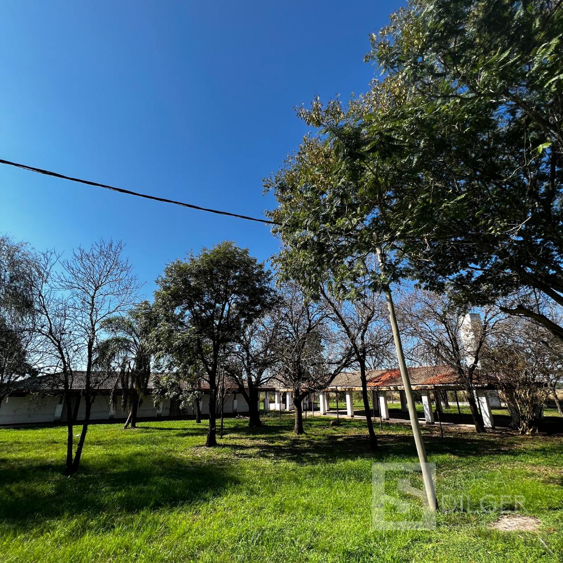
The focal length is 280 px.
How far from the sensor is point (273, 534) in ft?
16.1

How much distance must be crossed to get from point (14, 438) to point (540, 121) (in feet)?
83.6

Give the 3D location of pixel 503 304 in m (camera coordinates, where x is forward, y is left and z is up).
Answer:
(12.16, -9.58, -1.00)

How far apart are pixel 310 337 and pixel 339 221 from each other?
33.5 feet

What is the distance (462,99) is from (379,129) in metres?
1.37

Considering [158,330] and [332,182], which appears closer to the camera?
[332,182]

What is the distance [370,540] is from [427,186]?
6.94 m

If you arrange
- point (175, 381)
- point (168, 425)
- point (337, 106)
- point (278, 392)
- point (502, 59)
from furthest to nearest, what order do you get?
point (278, 392)
point (168, 425)
point (175, 381)
point (337, 106)
point (502, 59)

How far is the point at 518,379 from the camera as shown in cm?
1527

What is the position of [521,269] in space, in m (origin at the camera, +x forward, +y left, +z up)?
(6.91, -5.88, 0.29)

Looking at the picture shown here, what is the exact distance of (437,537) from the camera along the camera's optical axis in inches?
188

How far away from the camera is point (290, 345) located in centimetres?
1547

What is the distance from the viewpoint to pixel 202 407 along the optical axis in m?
32.6

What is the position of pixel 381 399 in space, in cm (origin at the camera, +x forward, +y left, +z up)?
(2547, -901, -1061)

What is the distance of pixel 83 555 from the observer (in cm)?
430

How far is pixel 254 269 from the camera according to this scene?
14.8 metres

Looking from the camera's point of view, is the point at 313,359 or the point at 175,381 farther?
the point at 175,381

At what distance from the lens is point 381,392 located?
25.8m

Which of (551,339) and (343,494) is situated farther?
(551,339)

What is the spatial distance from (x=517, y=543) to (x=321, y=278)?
20.3 feet

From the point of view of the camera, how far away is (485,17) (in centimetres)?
504

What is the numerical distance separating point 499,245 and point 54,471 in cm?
1462

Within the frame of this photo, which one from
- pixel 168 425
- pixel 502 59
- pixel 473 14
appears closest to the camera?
pixel 502 59
